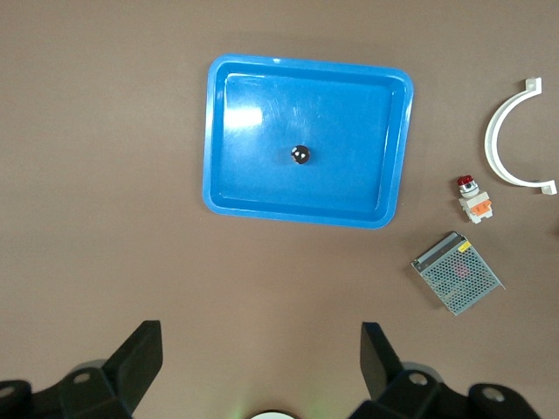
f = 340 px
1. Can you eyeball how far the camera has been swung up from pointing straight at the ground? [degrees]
about 11°
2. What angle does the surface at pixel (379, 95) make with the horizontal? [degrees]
about 1°
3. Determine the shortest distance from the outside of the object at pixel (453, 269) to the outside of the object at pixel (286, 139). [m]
about 0.095 metres
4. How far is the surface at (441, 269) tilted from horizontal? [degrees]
about 1°
